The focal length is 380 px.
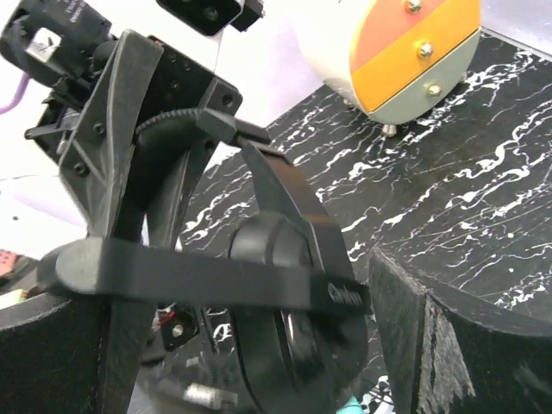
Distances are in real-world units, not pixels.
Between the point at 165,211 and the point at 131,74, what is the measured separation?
0.079m

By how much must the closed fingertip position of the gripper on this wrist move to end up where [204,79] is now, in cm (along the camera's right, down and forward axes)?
(-4.1, -10.1, 9.4)

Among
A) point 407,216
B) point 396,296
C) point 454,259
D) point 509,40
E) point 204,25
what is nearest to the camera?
point 396,296

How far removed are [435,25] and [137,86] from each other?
1.568ft

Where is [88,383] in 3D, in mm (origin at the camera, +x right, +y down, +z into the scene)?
(-42, 39, 83)

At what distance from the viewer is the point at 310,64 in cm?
65.1

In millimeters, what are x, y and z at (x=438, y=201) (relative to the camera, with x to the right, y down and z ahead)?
(243, -8, 553)

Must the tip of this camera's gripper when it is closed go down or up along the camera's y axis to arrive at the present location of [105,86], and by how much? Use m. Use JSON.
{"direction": "up", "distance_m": 0.084}

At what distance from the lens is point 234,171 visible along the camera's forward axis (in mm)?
808

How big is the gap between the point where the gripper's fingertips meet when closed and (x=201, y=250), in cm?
59.8

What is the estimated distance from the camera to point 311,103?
808 millimetres

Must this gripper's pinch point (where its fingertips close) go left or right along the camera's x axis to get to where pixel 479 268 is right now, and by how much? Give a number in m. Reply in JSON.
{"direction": "right", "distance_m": 0.269}

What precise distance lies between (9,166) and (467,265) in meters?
0.537

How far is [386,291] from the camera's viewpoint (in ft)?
0.364

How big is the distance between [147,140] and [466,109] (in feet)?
1.882

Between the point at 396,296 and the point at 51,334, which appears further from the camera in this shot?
the point at 396,296

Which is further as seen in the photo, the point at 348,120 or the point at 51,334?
the point at 348,120

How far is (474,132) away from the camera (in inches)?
23.05

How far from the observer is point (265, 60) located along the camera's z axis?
2.622ft

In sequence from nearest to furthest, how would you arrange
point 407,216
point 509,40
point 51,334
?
point 51,334, point 407,216, point 509,40

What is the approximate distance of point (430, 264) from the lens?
20.04 inches

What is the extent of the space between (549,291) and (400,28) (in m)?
0.384

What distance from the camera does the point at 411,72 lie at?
0.562 m

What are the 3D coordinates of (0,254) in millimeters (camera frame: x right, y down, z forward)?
(-697, 121, 950)

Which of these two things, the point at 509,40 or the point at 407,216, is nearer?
the point at 407,216

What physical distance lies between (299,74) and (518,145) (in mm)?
478

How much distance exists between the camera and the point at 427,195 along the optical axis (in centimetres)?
56.5
